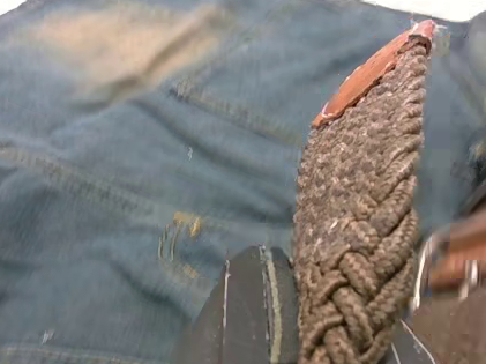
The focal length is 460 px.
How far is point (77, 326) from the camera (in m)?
0.22
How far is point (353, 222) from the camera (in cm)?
6.8
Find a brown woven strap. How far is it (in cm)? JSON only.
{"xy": [356, 218], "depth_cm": 6.8}
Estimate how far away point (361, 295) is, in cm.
6.2
